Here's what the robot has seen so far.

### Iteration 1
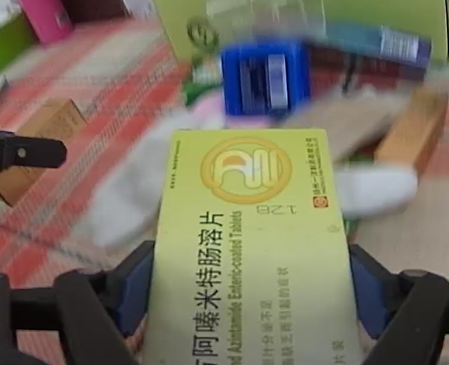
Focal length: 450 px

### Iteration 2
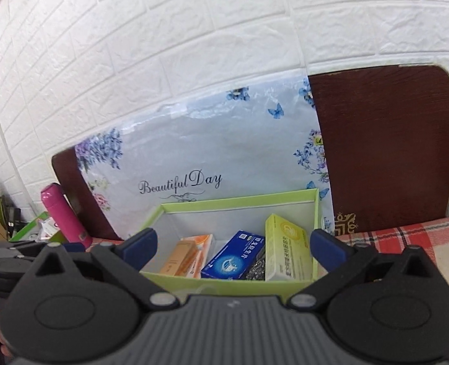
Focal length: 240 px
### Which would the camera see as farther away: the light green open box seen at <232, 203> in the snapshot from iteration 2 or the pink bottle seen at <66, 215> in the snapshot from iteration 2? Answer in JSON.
{"estimate": "pink bottle"}

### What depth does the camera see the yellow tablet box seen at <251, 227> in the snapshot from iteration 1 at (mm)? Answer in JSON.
{"estimate_mm": 139}

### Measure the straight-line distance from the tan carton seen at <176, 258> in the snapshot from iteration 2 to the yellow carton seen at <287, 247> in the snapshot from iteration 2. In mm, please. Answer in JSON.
{"estimate_mm": 167}

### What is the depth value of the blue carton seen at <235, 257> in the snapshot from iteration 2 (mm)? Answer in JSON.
{"estimate_mm": 339}

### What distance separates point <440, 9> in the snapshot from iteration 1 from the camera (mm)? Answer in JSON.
{"estimate_mm": 292}

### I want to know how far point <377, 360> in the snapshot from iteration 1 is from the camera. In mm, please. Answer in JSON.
{"estimate_mm": 64}

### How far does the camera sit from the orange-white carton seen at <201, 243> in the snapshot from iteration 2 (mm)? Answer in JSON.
{"estimate_mm": 407}

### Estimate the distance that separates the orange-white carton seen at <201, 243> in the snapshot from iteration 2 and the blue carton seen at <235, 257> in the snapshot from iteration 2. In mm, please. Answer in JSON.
{"estimate_mm": 88}

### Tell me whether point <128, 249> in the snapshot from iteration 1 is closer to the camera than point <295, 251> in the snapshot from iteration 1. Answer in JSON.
{"estimate": false}

